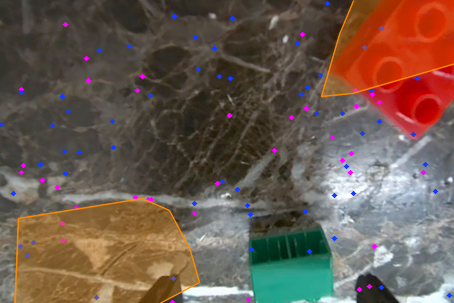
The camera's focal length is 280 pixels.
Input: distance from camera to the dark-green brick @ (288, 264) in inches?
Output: 4.1 inches
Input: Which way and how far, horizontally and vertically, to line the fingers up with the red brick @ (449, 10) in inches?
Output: right by 2.0 inches, up by 3.2 inches
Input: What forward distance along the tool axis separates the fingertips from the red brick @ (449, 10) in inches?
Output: 0.8 inches
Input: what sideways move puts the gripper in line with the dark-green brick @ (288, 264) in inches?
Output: right by 0.3 inches
